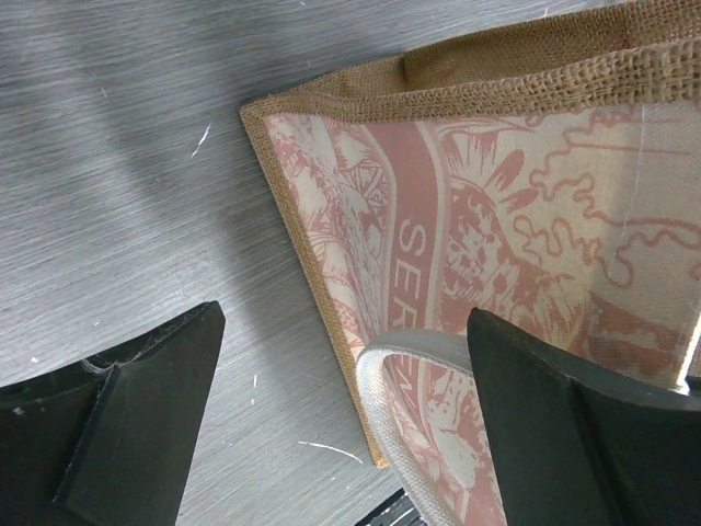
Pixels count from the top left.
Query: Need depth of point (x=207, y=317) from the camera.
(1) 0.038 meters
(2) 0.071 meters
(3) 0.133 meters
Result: 3
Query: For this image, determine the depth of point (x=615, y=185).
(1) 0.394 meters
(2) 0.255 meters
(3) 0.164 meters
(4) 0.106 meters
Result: 4
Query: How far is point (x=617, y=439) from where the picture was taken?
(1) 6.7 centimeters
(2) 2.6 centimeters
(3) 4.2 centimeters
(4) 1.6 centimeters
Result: 1
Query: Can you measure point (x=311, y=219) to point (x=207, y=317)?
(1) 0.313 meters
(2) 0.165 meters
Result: 2
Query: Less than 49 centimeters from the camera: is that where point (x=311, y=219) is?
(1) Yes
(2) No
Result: 1
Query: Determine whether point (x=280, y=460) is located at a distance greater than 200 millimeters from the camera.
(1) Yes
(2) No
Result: 1
